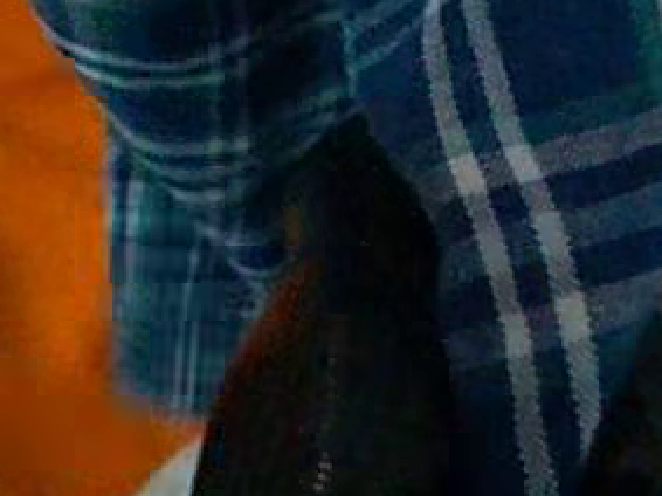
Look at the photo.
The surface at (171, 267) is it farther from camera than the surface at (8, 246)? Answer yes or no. no
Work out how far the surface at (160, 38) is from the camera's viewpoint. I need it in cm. It's 9.0 centimetres away.
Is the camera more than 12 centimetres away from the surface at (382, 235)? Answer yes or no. no
